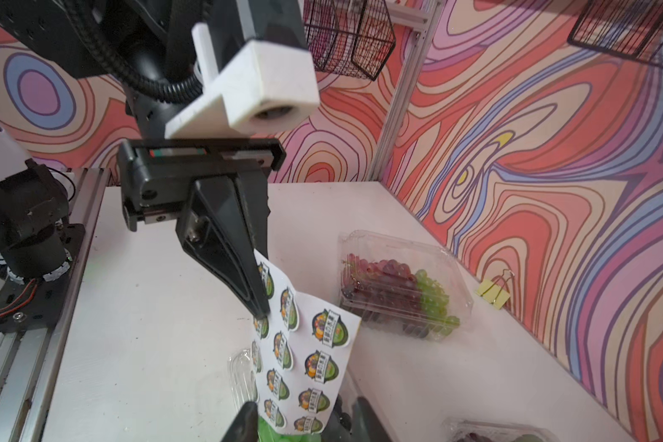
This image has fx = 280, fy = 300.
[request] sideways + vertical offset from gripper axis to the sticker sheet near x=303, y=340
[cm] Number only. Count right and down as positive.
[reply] -0.4, +2.2
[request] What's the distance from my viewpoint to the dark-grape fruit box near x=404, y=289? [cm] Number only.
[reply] 44.5
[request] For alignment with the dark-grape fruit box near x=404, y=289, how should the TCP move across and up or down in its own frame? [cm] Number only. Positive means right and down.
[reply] +14.8, +15.9
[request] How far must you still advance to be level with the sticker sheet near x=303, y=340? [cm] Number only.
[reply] 5.7
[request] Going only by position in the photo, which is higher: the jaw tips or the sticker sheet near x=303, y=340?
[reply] the sticker sheet near x=303, y=340
